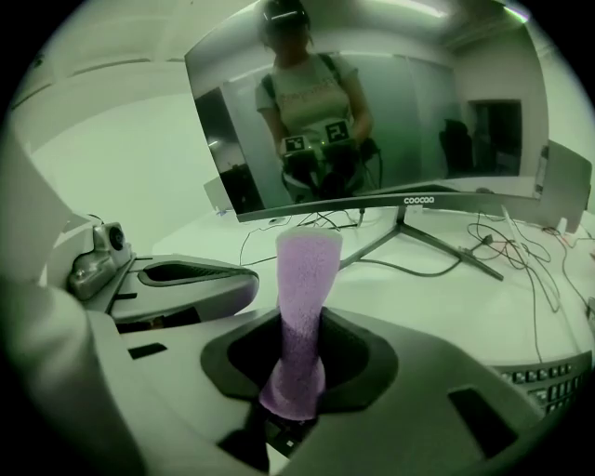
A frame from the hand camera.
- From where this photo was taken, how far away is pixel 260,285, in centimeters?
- Approximately 24.9 cm.
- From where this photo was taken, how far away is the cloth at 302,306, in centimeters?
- Approximately 9.1 cm.
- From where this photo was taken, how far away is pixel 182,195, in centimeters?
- Approximately 117.5 cm.
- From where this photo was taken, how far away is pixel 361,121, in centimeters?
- Approximately 12.9 cm.
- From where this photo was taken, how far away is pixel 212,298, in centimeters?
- Approximately 7.3 cm.
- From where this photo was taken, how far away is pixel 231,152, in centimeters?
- Approximately 19.2 cm.
